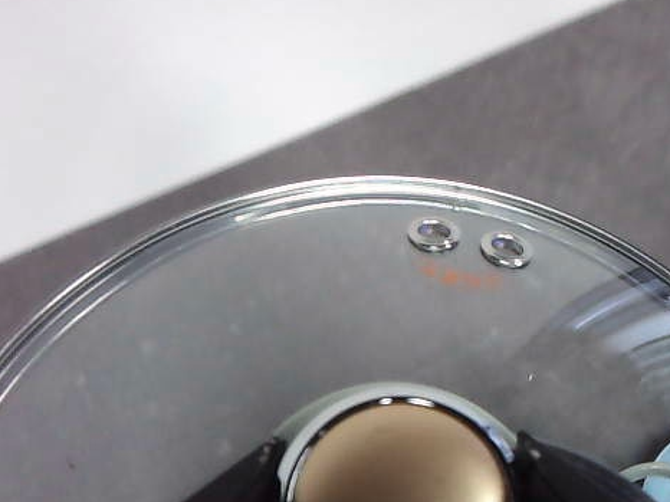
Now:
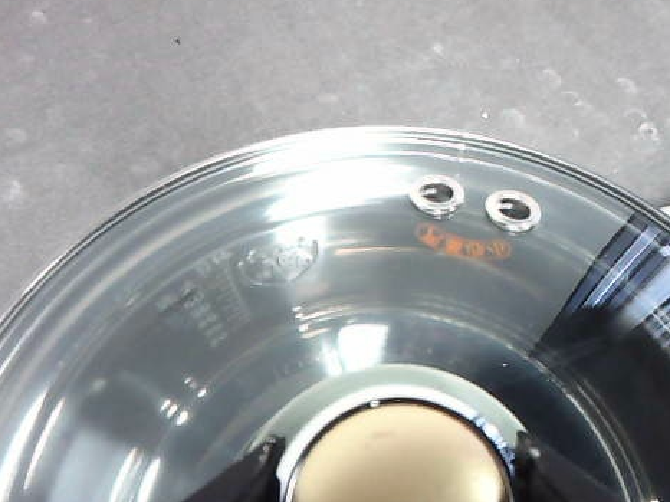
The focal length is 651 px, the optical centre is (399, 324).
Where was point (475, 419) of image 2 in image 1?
moved
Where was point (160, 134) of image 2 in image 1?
hidden
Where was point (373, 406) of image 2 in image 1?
moved
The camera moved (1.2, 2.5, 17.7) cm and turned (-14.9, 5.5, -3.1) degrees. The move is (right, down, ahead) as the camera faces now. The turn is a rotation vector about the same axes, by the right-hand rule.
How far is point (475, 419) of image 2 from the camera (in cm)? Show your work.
Match in image 1: it moved, so can't triangulate
Depth by eye ≈ 11.9 cm
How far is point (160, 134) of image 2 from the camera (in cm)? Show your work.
Match in image 1: hidden, so can't triangulate
Depth by eye ≈ 36.9 cm
